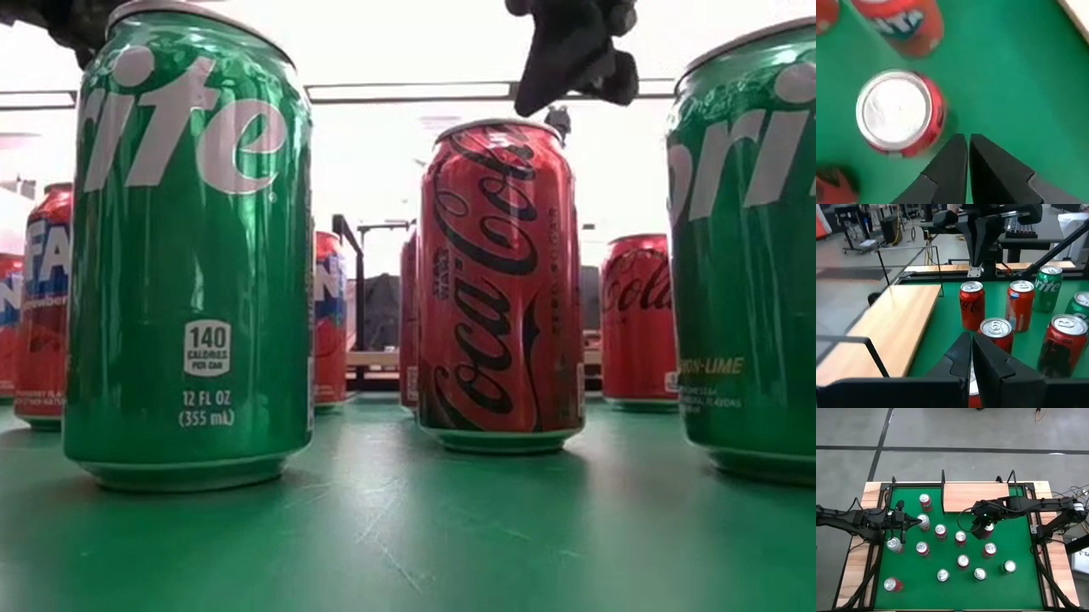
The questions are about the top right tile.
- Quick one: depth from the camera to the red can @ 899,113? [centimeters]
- 21.1 centimeters
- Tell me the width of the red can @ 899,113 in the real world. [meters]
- 0.062 meters
